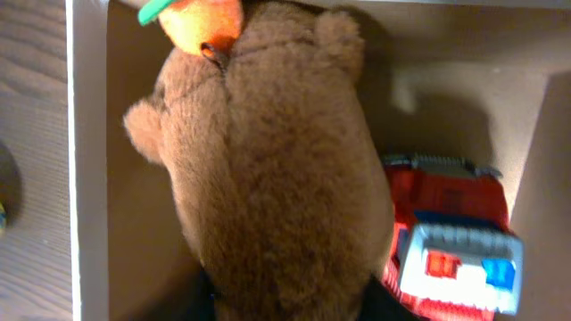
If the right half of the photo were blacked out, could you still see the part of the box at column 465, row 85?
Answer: No.
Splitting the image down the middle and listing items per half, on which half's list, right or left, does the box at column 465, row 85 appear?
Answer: Right.
